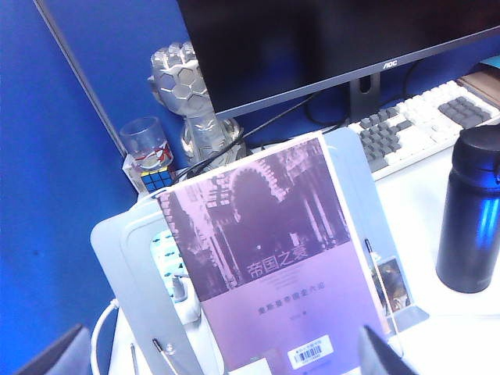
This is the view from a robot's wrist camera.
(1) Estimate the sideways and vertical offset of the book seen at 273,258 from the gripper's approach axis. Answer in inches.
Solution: 0.9 in right, 5.0 in down
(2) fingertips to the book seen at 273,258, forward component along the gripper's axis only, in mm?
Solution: 179 mm
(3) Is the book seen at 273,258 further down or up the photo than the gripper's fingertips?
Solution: up
